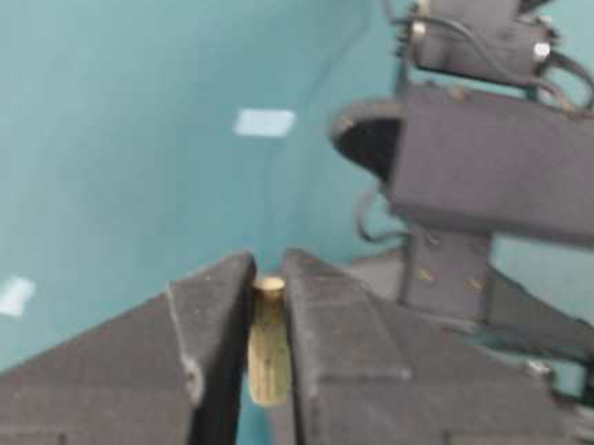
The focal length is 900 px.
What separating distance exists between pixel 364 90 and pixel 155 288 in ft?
0.549

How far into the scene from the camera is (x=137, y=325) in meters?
0.103

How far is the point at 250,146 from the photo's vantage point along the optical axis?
0.454 metres

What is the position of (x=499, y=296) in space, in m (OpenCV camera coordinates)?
(0.067, 0.025, 0.298)

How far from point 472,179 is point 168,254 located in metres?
0.205

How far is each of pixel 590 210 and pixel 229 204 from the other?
22.6 cm

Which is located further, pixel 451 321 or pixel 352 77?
pixel 352 77

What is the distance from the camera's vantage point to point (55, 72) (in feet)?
1.574

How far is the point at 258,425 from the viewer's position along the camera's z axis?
35.7cm

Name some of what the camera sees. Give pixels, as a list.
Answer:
- rod [269, 342]

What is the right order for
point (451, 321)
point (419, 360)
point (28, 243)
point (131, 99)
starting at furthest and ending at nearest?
point (131, 99), point (28, 243), point (451, 321), point (419, 360)

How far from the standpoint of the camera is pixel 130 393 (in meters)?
0.082

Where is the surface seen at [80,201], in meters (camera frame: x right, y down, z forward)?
(-0.103, -0.010, 0.425)

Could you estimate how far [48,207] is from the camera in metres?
0.422

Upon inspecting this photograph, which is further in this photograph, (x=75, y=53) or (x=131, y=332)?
(x=75, y=53)

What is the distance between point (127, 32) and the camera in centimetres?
50.4

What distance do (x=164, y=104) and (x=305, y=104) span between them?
0.074 m

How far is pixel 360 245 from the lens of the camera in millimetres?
419
